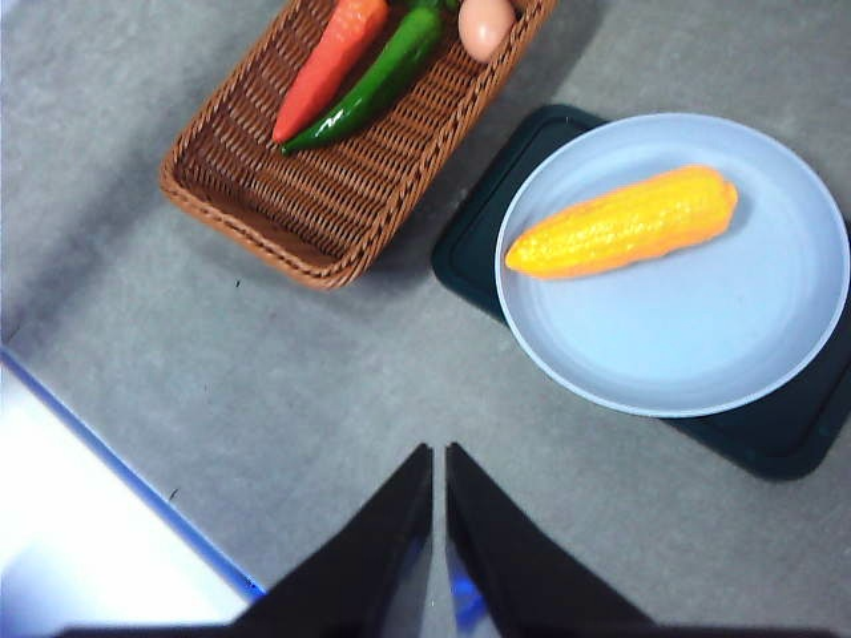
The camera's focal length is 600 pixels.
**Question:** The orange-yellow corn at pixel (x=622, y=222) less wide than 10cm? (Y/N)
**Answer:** Y.

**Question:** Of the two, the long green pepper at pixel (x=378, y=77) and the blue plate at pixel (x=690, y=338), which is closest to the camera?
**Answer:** The blue plate.

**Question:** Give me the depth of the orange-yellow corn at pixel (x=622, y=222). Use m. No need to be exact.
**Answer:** 0.35m.

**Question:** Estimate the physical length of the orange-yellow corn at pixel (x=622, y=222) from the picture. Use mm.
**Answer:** 140mm.

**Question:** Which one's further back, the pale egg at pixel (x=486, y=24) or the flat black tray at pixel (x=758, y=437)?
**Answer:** The pale egg.

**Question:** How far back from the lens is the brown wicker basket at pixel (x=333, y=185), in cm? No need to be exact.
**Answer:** 46cm.

